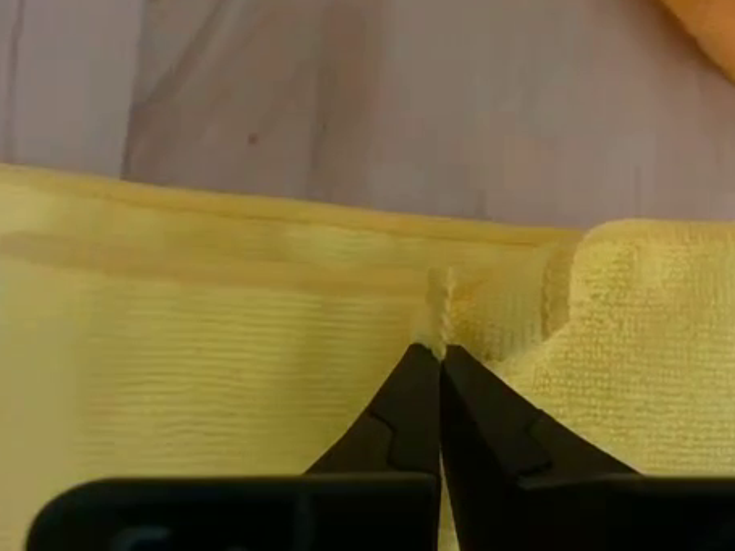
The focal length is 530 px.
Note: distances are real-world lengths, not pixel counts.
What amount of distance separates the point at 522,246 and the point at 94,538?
4.70 inches

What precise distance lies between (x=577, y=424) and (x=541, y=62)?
9.9cm

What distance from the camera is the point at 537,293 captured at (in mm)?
120

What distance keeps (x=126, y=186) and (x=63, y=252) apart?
0.071ft

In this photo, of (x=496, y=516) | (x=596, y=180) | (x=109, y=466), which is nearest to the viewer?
(x=496, y=516)

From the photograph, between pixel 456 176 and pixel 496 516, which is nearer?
pixel 496 516

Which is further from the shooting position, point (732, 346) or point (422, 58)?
point (422, 58)

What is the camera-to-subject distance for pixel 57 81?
0.140 m

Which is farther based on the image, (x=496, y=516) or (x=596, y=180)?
(x=596, y=180)

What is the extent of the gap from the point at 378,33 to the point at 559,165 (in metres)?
0.063

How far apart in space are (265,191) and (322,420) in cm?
6.1

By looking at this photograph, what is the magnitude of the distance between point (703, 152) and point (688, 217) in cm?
2.0

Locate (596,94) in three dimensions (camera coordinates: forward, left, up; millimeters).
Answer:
(146, -66, 52)

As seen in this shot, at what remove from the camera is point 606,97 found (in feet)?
0.480

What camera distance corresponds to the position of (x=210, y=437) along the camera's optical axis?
12.3 centimetres

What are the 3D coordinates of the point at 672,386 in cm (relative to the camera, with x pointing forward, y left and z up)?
(12.2, -7.4, -2.7)

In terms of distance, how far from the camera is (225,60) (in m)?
0.142

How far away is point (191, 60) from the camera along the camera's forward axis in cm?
14.2

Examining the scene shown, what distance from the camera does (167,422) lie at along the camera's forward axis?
0.123m

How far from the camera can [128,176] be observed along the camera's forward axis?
138 millimetres

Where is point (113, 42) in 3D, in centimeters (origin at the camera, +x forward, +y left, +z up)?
(14.1, 6.7, 6.2)

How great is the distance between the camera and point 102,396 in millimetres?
124

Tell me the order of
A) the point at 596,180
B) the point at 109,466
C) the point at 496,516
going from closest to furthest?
1. the point at 496,516
2. the point at 109,466
3. the point at 596,180
